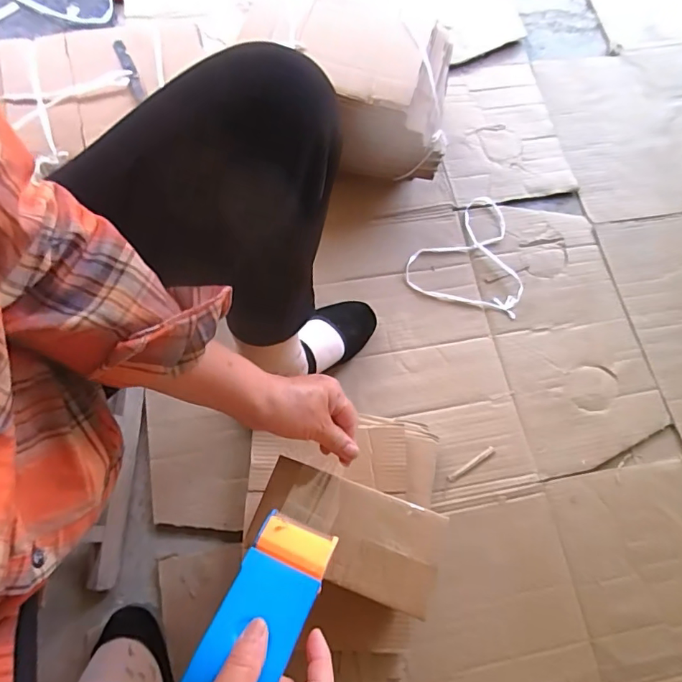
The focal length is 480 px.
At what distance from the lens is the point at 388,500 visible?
45.9cm

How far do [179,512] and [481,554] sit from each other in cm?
40.0

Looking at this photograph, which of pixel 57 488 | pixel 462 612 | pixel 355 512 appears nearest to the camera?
pixel 57 488

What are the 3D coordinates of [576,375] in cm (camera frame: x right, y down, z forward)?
(35.0, 5.1, 71.0)

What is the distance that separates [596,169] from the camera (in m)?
0.829

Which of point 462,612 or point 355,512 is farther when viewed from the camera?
point 462,612

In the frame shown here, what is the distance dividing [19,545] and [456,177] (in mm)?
766

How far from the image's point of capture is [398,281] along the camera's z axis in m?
0.759

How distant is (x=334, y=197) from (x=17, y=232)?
0.585 m

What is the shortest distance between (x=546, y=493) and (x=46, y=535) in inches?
22.98

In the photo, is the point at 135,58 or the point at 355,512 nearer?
the point at 355,512

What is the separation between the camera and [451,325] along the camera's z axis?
2.421 ft

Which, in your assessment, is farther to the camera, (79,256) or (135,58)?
(135,58)

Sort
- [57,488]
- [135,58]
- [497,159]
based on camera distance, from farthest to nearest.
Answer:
1. [497,159]
2. [135,58]
3. [57,488]

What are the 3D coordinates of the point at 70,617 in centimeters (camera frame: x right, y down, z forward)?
(-33.6, 34.3, 59.3)

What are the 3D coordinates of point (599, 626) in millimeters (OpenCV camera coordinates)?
(326, 360, 602)

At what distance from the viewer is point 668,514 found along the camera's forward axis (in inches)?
25.42

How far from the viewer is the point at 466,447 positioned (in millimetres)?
672

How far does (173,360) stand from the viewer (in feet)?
1.153

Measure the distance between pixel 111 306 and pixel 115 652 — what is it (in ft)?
1.357

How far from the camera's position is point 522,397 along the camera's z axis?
700 mm

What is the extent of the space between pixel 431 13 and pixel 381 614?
1.053m

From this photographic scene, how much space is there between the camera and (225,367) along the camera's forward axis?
39.1 centimetres
